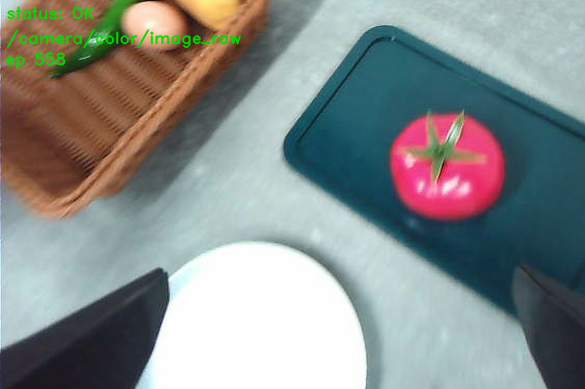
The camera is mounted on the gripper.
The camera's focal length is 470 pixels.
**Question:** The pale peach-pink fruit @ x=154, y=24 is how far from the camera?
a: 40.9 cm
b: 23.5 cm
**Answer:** a

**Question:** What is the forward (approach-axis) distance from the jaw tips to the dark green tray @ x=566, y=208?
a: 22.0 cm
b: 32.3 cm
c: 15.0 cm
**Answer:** a

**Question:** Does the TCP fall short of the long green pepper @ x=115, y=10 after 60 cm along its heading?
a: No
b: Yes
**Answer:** a

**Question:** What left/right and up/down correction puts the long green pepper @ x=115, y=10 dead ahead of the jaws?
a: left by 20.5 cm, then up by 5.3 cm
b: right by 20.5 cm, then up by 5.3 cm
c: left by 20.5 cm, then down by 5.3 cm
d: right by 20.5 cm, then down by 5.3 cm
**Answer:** a

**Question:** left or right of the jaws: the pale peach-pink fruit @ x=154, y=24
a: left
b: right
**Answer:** a

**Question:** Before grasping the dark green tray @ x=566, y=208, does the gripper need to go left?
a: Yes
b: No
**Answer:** b

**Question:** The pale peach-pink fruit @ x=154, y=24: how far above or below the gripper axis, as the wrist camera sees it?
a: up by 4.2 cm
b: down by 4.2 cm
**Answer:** a

